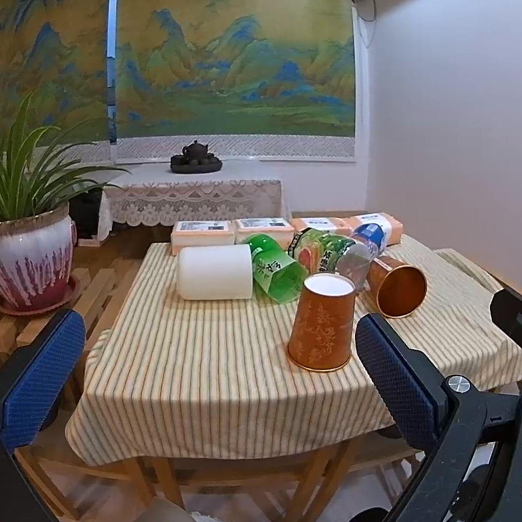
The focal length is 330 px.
To widen the gap between the green bottle at (277, 273) and the potted plant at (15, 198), which way in the picture should the green bottle at (277, 273) be slid, left or right?
Options: right | left
right
Excluding the object nearer the left edge of the view, which one remains, the potted plant or the green bottle at (277, 273)?
Options: the potted plant | the green bottle
the green bottle
If the aim is to nudge the brown cup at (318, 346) so it ends up further from the white cylinder at (208, 271), should the gripper contact the brown cup on its left or right side from the camera's perspective?
Options: left | right
left
If you subtract the horizontal image position of the brown cup from that of the white cylinder at (208, 271), measured from the left edge, is the result positive?
Options: no | yes
no
